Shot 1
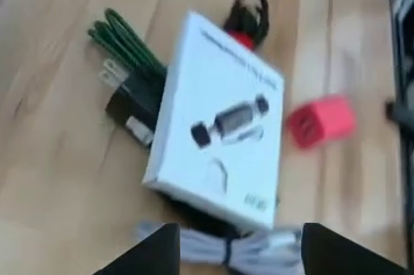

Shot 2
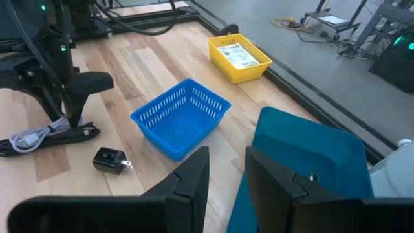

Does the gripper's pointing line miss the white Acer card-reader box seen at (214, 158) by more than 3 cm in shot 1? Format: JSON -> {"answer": false}
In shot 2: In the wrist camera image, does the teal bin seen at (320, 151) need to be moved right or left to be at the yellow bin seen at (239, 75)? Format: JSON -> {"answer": "left"}
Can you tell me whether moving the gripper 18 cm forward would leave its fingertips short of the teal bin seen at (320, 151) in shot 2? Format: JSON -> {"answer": true}
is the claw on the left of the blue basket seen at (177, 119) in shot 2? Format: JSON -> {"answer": false}
